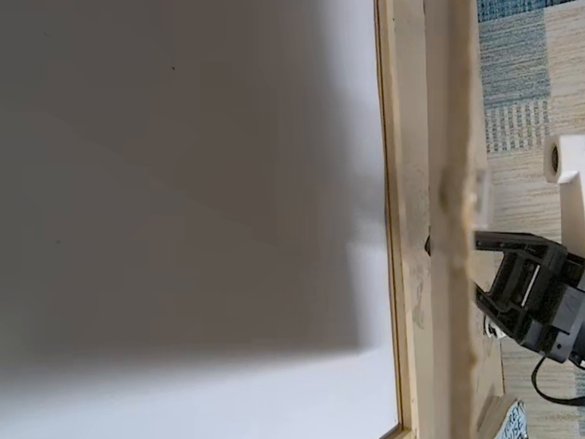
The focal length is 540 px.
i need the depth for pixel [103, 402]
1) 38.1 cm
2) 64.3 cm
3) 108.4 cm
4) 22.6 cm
4
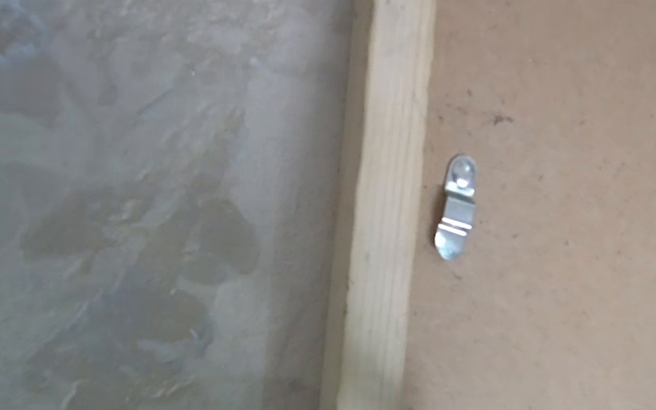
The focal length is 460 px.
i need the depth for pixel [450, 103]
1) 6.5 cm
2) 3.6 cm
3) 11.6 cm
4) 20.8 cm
3
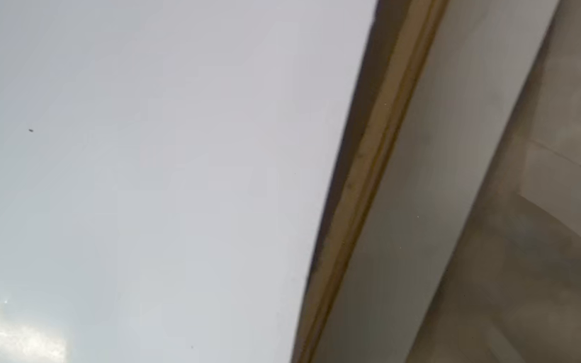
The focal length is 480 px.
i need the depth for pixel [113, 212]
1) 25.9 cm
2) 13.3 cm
2
